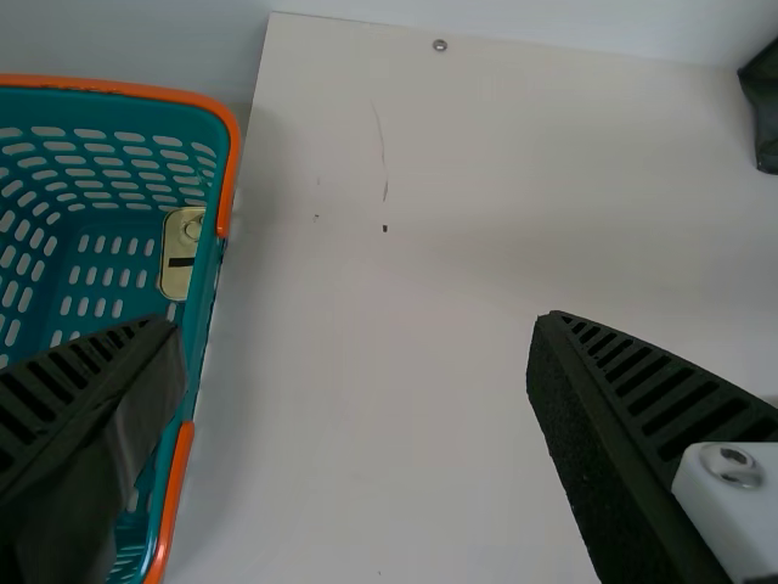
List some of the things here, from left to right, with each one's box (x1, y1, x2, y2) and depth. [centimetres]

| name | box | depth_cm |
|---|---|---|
| teal plastic basket | [0, 75, 238, 584] | 45.5 |
| black fabric object | [526, 311, 778, 584] | 7.9 |
| small metal screw | [699, 444, 763, 489] | 6.2 |

